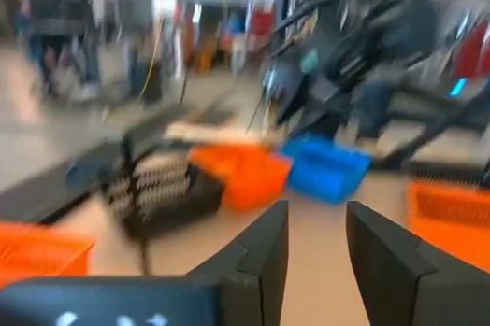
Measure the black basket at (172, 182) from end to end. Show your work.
Real size ≈ 15.1 cm
Opposite edges: (110, 208), (218, 181)
Apparent size = √((218 - 110)² + (208 - 181)²) = 111 px
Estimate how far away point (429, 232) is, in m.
0.373
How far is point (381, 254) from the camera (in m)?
0.074
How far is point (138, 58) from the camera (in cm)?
385.4
